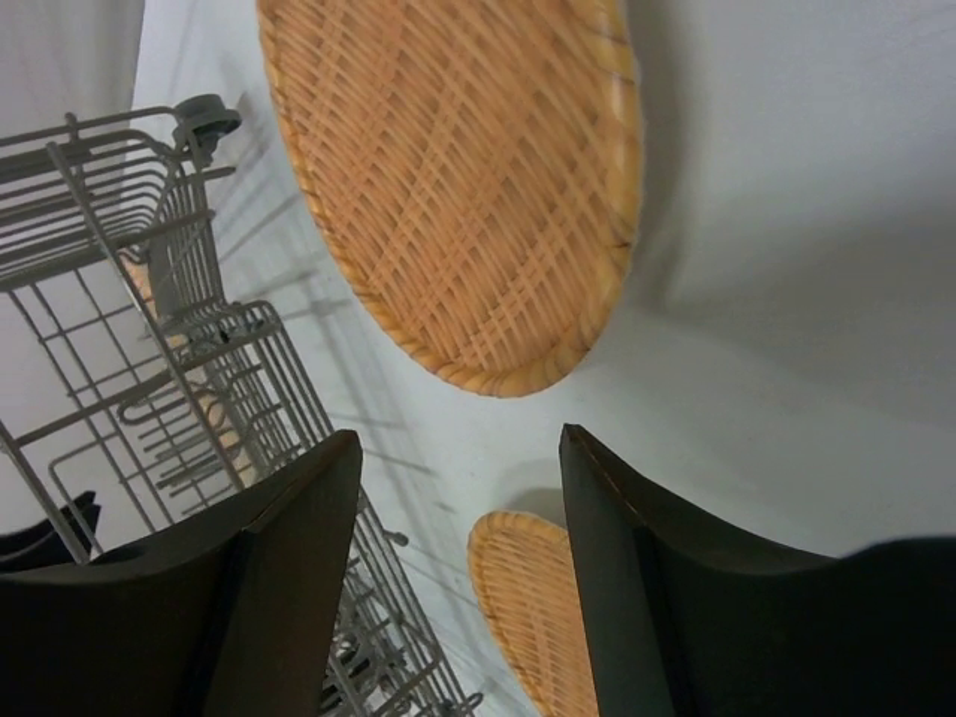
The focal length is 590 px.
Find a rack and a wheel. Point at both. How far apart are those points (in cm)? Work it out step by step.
Rack: pixel (190, 399), depth ≈ 27.5 cm
Wheel: pixel (206, 120), depth ≈ 30.1 cm
Offset across the image ≈ 14.2 cm
Depth offset = 30.1 - 27.5 = 2.6 cm
Total distance = sqrt(offset across the image^2 + depth offset^2) = sqrt(14.2^2 + 2.6^2) = 14.4 cm
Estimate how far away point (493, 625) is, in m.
0.32
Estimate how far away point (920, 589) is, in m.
0.03
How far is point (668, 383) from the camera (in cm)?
17.5
